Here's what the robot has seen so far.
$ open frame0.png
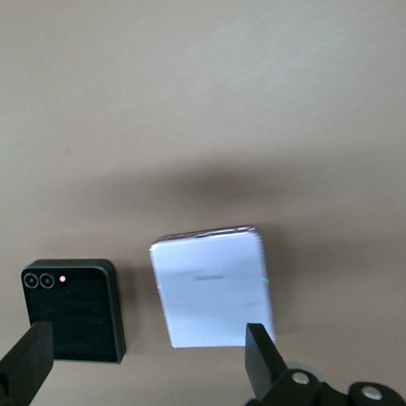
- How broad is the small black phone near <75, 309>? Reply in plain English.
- My estimate is 7.4 centimeters.
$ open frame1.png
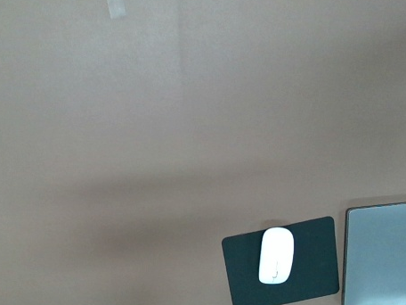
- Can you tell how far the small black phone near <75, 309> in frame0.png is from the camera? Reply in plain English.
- I'd say 24.9 centimeters.
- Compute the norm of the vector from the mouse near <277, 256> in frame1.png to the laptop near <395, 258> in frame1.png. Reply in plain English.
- roughly 22.5 centimeters
